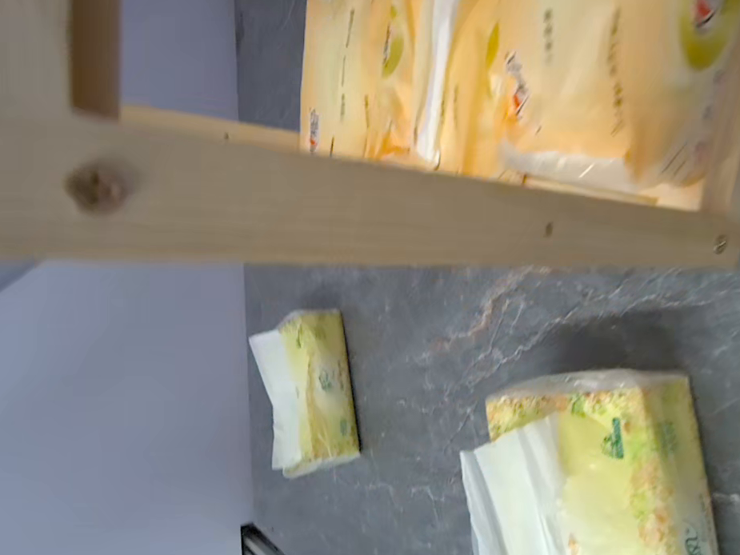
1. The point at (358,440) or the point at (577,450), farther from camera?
The point at (358,440).
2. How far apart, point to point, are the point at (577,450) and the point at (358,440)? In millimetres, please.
Approximately 286 mm.
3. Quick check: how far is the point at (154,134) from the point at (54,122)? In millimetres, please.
Approximately 13 mm.
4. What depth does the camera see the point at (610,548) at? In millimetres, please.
Approximately 191 mm.
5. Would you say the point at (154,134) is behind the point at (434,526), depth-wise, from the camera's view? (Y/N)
N.
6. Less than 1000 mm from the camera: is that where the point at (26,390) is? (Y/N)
Y.
